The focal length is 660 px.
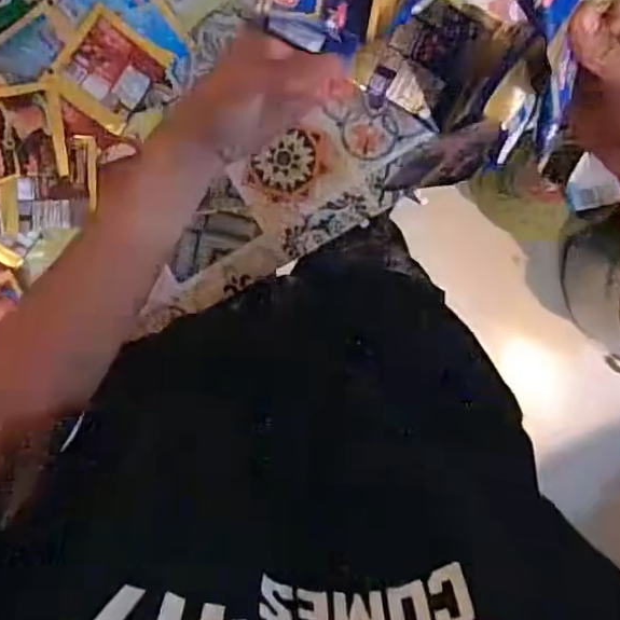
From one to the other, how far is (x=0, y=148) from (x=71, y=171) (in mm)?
66

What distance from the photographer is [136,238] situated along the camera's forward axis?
41.9cm

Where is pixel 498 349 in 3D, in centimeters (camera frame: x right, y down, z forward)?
(44.0, 7.6, 168.3)

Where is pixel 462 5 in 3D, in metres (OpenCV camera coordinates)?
(0.097, -0.193, 0.400)

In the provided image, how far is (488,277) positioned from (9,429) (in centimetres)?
139.4

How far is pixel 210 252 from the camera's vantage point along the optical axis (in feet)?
2.069

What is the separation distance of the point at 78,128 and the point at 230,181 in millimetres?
148

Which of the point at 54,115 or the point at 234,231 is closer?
the point at 54,115

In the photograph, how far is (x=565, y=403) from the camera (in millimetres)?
1596

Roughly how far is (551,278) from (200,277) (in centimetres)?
104.5

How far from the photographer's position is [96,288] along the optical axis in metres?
0.410

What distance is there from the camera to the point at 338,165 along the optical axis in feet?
1.985

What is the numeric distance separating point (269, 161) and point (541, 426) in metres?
1.275

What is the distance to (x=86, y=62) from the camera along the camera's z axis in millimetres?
553

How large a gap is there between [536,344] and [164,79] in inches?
49.13

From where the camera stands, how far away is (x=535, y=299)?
1.567 meters

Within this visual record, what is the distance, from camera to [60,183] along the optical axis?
579 millimetres

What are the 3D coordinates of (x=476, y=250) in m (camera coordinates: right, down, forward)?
(0.391, -0.154, 1.635)

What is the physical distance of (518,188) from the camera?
4.384 feet
